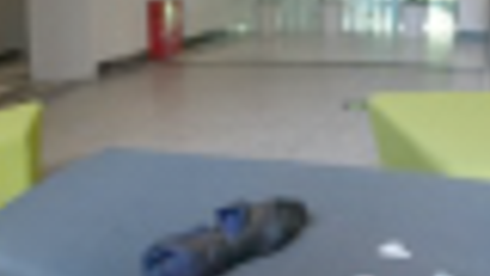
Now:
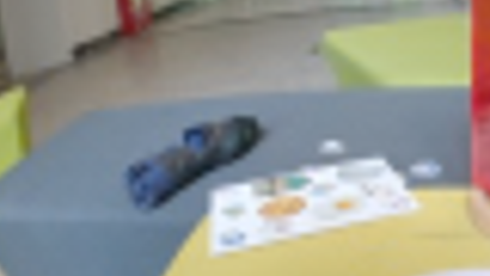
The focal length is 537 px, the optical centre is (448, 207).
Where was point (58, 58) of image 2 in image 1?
[81, 71]
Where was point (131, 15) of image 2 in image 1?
[161, 39]
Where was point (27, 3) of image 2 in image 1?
[57, 8]
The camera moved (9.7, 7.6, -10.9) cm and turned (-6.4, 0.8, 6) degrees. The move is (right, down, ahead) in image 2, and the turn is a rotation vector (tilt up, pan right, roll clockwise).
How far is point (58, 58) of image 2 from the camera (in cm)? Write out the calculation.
Match in image 1: (81, 71)
Lens distortion: too large to triangulate
Depth by eye ≈ 377.2 cm
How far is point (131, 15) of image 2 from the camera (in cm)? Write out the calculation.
Match in image 1: (161, 39)
Lens distortion: too large to triangulate
Depth by eye ≈ 445.6 cm
